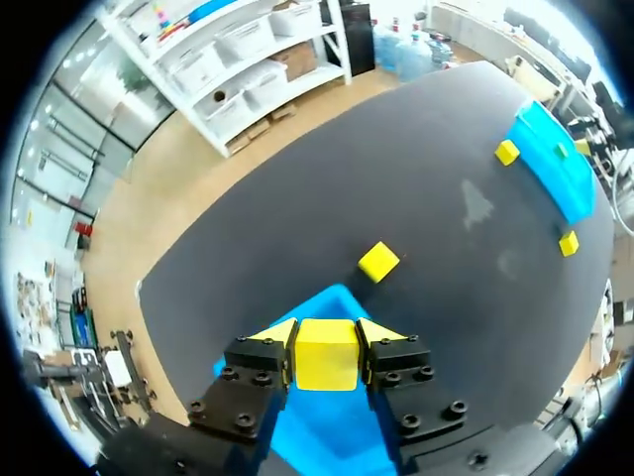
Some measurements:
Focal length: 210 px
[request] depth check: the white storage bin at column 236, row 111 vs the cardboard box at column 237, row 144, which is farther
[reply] the cardboard box
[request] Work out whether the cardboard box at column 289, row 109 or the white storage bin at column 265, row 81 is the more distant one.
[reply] the cardboard box
